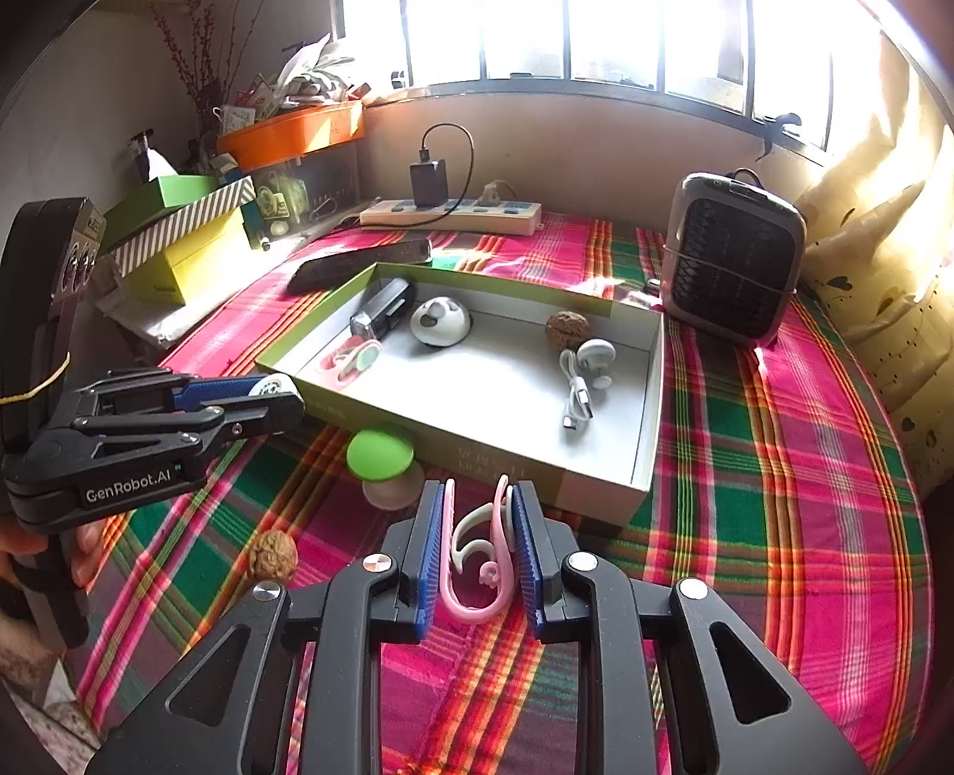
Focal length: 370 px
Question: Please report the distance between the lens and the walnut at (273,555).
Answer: I'd estimate 13.5 centimeters.

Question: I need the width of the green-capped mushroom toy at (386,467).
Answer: 2.7 centimeters or so.

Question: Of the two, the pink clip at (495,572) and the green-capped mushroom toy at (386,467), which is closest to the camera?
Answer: It looks like the pink clip is nearer.

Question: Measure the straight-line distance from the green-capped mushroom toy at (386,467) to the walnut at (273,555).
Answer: 6.8 centimeters

